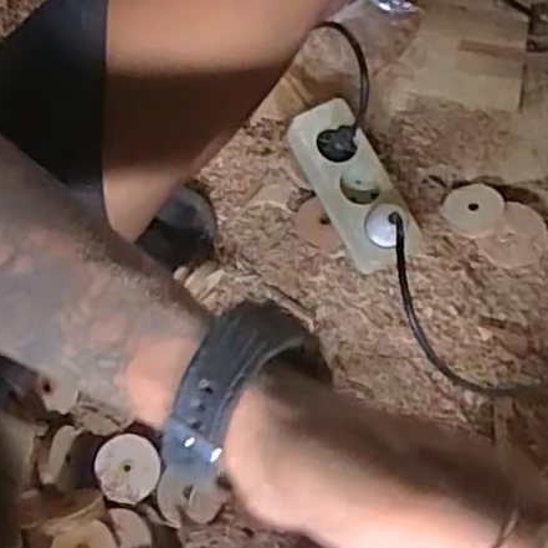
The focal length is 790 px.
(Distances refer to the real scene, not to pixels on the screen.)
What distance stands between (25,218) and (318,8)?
0.768 ft

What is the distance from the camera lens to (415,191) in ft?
2.541

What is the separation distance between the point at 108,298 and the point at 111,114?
0.187 m

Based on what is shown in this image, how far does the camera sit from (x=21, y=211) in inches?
12.33

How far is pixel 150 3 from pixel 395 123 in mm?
399

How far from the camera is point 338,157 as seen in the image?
28.44 inches

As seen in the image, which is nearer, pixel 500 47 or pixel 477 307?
pixel 477 307

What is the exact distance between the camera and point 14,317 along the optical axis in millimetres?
308

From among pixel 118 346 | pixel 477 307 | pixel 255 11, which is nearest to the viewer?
pixel 118 346

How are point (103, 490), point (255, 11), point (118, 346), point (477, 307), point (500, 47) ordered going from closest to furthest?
point (118, 346), point (255, 11), point (103, 490), point (477, 307), point (500, 47)

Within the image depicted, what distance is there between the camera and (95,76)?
445mm

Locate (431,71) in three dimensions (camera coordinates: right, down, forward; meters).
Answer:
(0.162, -0.210, 0.816)

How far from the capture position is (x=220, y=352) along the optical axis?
273 millimetres

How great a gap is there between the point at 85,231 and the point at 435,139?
0.545 metres

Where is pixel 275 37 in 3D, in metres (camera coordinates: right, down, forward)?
(0.001, -0.138, 0.453)

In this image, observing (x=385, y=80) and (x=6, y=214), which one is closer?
(x=6, y=214)

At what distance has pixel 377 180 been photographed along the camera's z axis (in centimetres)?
72.3

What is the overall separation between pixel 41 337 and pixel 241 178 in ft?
1.638

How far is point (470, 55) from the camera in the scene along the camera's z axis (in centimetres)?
82.2

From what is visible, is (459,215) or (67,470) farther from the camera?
(459,215)

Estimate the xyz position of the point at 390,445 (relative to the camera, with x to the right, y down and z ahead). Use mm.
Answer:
(35, 52, 247)

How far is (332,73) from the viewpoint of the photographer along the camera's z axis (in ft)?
2.660

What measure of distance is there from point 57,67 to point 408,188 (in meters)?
0.414
